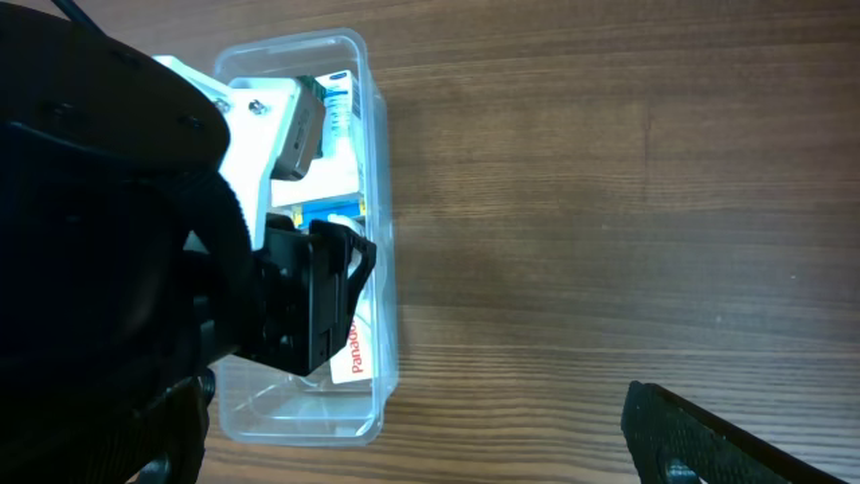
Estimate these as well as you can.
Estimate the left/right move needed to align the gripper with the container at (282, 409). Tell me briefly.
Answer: Estimate: 12.5 cm to the left.
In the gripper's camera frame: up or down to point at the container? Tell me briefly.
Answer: Direction: down.
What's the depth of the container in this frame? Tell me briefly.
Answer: The container sits about 37.7 cm away.
